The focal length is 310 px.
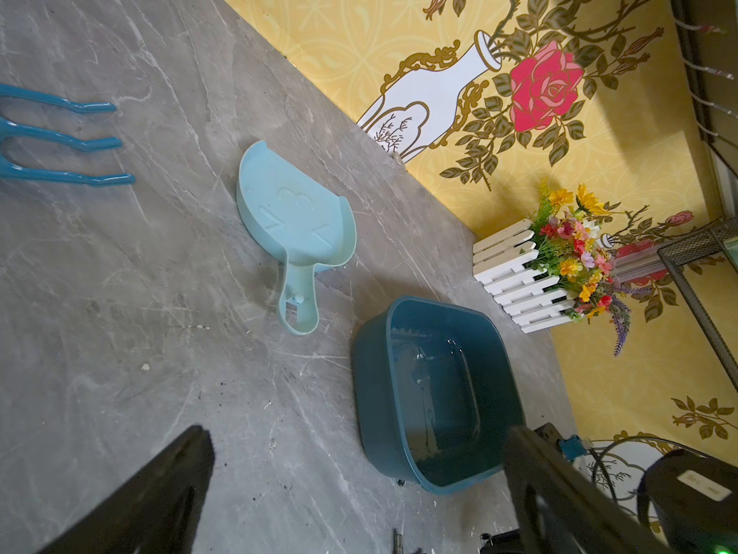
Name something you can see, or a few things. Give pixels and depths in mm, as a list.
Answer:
- box [369, 384]: 297 mm

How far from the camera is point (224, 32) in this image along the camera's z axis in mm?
362

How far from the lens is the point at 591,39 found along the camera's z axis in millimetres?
444

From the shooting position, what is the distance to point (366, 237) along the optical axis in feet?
1.39

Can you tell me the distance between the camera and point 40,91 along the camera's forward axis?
0.21 meters

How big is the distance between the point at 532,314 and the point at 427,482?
1.667ft

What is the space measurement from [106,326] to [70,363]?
0.085ft

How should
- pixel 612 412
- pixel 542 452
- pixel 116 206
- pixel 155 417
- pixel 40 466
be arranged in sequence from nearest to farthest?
pixel 542 452, pixel 40 466, pixel 155 417, pixel 116 206, pixel 612 412

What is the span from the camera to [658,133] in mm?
554

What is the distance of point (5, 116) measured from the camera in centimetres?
18.7

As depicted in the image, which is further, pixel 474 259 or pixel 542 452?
pixel 474 259

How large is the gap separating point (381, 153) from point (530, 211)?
0.38 meters

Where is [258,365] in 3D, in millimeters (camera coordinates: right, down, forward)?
(-92, 69, 255)

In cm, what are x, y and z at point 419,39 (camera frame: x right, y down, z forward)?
(7.2, -32.3, 44.4)

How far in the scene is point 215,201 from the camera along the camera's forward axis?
276 millimetres

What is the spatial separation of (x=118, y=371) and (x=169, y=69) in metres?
0.27

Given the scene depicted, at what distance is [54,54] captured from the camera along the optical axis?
0.722 ft

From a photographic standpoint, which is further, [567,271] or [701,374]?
[701,374]
